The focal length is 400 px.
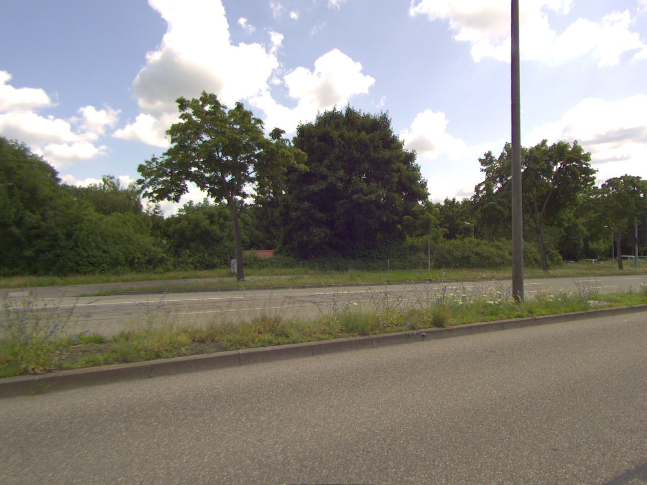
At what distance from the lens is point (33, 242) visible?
70.4 ft

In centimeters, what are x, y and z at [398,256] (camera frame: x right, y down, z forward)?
(591, 107, 3125)

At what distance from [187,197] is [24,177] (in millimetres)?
9297

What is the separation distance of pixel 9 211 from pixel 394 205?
22791mm

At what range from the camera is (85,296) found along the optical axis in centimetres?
1394

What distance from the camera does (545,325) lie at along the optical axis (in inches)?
291

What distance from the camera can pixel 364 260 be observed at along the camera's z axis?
97.0 feet

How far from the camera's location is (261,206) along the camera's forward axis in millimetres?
51913

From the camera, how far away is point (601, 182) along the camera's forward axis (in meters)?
36.9

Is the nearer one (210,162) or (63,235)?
(210,162)

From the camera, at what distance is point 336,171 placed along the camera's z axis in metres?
27.8

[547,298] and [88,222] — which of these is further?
[88,222]

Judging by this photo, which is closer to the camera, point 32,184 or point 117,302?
point 117,302

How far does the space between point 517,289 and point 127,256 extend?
2163 cm

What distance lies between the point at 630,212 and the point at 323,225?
2869cm

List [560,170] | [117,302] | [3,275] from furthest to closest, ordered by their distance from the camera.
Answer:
[560,170], [3,275], [117,302]

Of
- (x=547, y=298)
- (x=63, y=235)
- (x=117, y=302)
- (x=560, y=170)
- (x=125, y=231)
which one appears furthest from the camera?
(x=560, y=170)

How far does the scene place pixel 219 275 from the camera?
67.2ft

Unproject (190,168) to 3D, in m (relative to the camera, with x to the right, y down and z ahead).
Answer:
(-7.16, -3.86, 21.77)

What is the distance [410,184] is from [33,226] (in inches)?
945

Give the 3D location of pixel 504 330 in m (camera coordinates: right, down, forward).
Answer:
(3.19, 1.49, 6.89)

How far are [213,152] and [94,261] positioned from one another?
999 centimetres

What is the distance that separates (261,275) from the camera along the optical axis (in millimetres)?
20960
